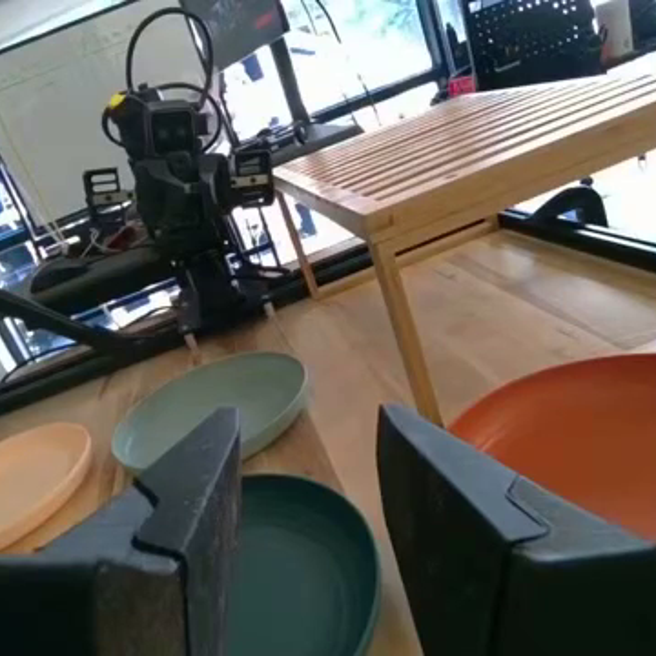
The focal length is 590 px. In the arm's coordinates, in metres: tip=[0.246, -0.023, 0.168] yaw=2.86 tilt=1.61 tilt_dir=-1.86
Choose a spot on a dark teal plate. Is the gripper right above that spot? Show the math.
Dark teal plate: at (305, 584)
Going straight down, the gripper lands: below the image
Offset right in the image: about -0.042 m
Offset up in the image: about 0.157 m
Image right, in the arm's axes = (cos(yaw), sin(yaw)) = (cos(2.86), sin(2.86)) = (-0.961, 0.278)
Image up, in the arm's axes = (-sin(yaw), cos(yaw)) = (-0.278, -0.961)
Move = offset right * image right + offset up * image up = -0.042 * (-0.961, 0.278) + 0.157 * (-0.278, -0.961) = (-0.003, -0.163) m
New position = tip + move = (0.246, -0.023) + (-0.003, -0.163) = (0.243, -0.186) m
Length of the move = sqrt((-0.003)^2 + (-0.163)^2) = 0.163 m
Lined up (within 0.02 m)? 0.163 >= 0.02, so no
